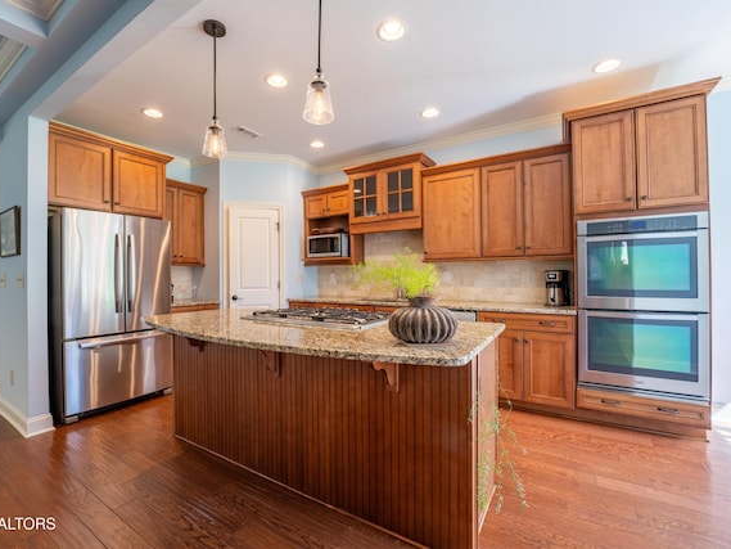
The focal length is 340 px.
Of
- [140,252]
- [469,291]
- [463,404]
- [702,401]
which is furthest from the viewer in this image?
[469,291]

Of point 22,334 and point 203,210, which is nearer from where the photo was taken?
point 22,334

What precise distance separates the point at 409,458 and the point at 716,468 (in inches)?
82.7

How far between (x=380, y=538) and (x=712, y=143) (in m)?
3.82

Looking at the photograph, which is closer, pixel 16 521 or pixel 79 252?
pixel 16 521

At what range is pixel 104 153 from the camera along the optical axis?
120 inches

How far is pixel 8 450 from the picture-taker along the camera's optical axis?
226cm

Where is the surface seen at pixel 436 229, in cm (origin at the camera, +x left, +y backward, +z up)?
(-77, -378, 50)

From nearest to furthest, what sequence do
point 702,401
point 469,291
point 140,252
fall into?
point 702,401, point 140,252, point 469,291

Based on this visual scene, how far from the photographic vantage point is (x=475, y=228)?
356cm

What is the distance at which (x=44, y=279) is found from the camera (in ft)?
8.44

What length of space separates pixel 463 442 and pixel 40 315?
3165 mm

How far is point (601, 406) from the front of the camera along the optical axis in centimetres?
277

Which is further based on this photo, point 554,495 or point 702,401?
point 702,401

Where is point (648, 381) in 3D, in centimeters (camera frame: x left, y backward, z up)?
(-212, -266, -80)

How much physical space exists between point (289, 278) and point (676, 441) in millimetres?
3977

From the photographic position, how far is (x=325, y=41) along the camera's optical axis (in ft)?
7.33

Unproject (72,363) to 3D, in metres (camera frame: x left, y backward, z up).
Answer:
(2.44, -2.71, -0.74)

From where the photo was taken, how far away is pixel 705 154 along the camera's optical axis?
250 centimetres

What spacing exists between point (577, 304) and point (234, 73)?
3.30 m

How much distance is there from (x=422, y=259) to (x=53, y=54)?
138 inches

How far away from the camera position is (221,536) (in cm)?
153

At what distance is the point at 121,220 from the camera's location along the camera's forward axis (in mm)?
3034
